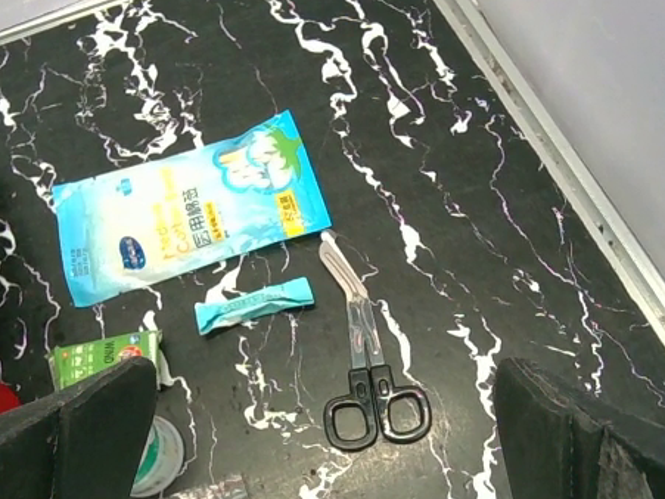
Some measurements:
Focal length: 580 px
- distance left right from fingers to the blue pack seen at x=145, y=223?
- Left by 12.8 cm.
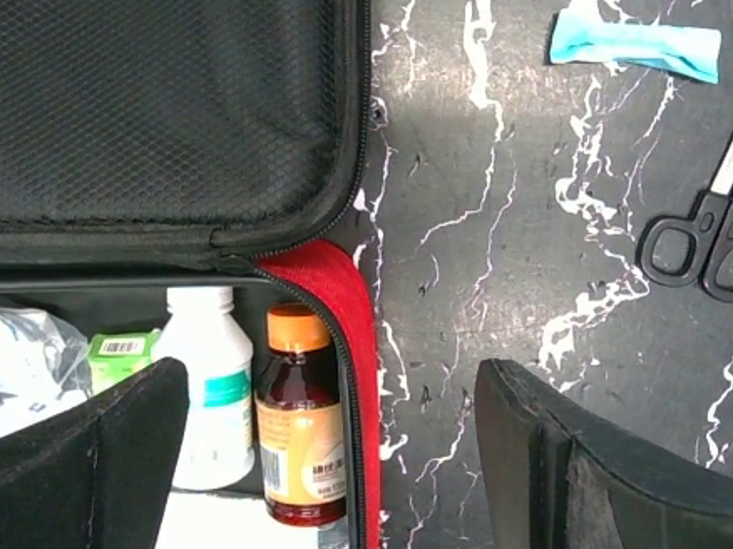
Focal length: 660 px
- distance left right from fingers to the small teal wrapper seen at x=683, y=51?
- Right by 15.0 cm.
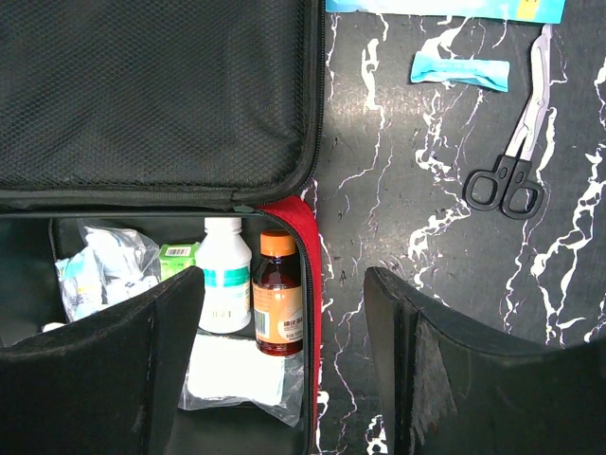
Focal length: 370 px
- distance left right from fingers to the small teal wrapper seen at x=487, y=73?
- Right by 15.1 cm.
